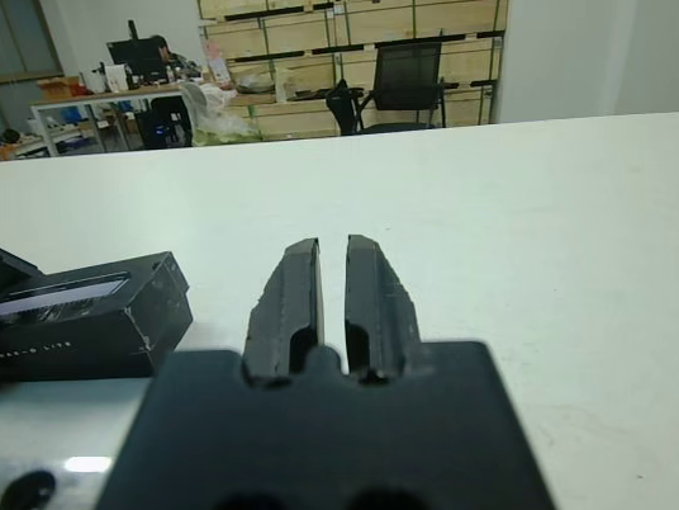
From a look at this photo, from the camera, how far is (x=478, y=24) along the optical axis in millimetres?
2351

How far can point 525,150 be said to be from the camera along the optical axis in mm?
497

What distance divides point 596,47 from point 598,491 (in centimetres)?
281.9

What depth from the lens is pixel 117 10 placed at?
4.963m

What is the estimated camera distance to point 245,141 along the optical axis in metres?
2.571

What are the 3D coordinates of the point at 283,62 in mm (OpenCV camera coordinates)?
(-425, -1446, 2856)

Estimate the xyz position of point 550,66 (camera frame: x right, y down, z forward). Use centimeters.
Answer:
(127.2, -113.5, 230.0)

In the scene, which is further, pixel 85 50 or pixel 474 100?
pixel 85 50

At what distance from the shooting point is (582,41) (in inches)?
86.94

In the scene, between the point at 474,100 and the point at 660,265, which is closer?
the point at 660,265

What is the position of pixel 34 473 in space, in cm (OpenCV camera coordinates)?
(-12.4, 8.9, 14.7)

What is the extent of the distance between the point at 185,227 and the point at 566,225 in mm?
335

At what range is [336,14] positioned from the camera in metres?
2.512

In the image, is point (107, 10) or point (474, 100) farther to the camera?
point (107, 10)

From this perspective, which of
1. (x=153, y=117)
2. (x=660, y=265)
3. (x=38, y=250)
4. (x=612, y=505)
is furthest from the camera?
(x=153, y=117)

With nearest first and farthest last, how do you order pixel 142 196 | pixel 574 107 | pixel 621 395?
pixel 621 395, pixel 142 196, pixel 574 107

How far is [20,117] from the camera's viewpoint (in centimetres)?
504.4

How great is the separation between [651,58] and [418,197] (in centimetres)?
268.0

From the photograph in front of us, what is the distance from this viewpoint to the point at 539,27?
2224mm

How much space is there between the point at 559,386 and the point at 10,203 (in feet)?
2.121

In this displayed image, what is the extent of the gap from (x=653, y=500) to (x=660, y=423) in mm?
36

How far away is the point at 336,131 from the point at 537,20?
1394mm

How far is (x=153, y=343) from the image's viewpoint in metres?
0.184
